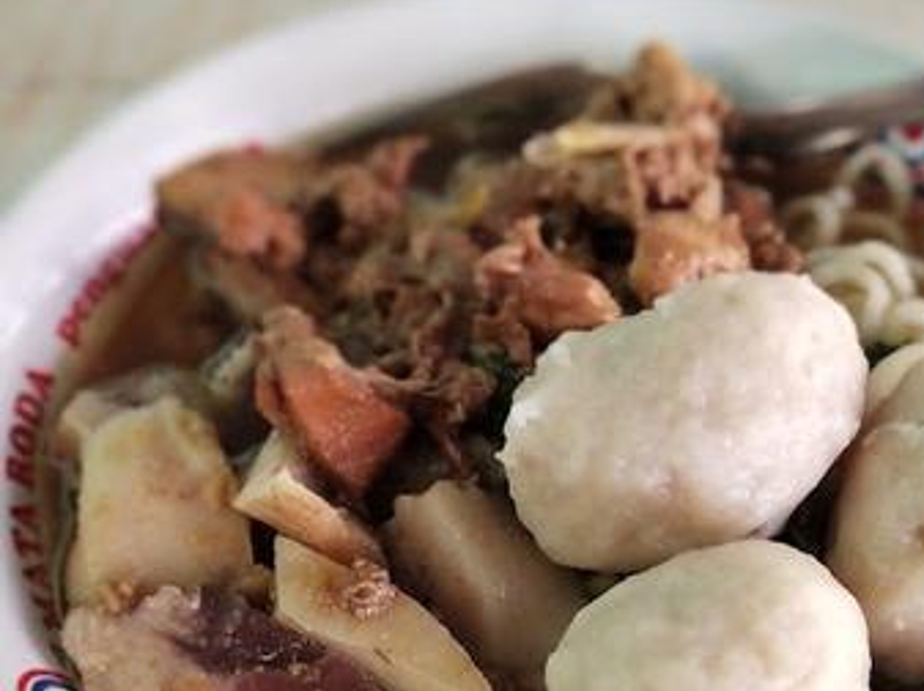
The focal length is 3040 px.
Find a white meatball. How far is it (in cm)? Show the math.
Pixel: (684, 420)
Edges: (516, 505), (854, 335)
Apparent size = sqrt((854 - 516)^2 + (505 - 335)^2) = 378 px
True size: about 5.0 cm
Depth = focal length * true size / apparent size = 3040 * 5.0 / 378 = 40.2 cm
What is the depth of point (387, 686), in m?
0.416
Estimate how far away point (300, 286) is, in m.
0.486
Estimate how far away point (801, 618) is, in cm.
38.0
